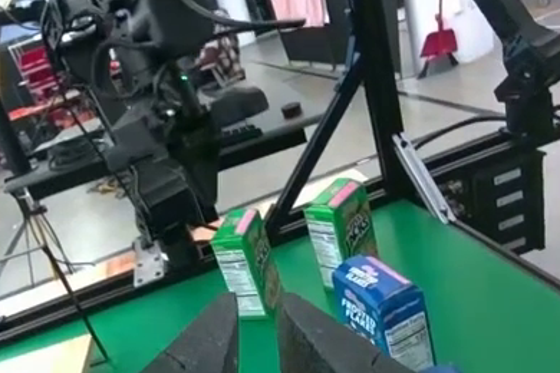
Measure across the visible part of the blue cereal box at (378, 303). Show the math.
Real size ≈ 9.4 cm
Edges: (333, 271), (432, 341)
Size in pixels = √((432 − 333)² + (341 − 271)²) = 121 px
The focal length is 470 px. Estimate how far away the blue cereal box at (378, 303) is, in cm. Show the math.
Distance from the camera = focal length × real size ÷ size in pixels = 470 × 9.4 ÷ 121 = 36.5 cm
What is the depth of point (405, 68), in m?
4.440
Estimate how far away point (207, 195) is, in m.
0.514
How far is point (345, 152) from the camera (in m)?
3.061
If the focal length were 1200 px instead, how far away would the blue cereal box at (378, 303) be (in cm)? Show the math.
Distance from the camera = focal length × real size ÷ size in pixels = 1200 × 9.4 ÷ 121 = 93.2 cm
